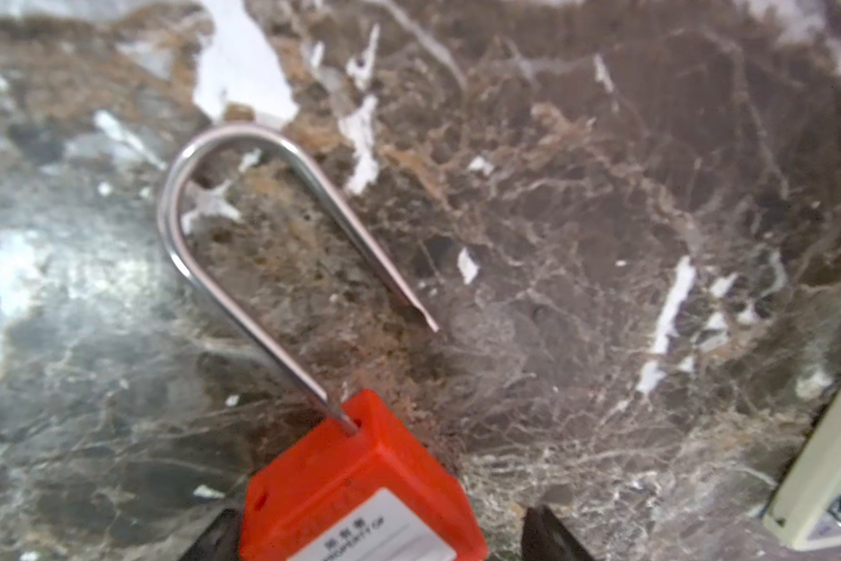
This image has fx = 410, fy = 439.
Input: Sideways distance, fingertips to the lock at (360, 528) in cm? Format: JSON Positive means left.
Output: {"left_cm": 0.4}
